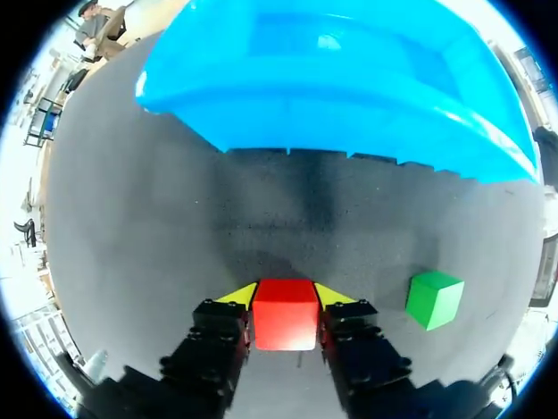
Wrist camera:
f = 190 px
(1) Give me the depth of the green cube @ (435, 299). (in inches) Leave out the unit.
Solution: 2.8
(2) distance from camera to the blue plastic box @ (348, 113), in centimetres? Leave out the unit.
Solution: 5.0
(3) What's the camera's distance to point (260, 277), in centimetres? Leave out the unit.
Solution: 10.3
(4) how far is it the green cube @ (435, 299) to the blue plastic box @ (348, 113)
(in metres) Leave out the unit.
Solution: 0.108
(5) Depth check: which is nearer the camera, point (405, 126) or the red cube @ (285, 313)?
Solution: point (405, 126)
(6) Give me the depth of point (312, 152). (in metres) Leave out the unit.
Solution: 0.102
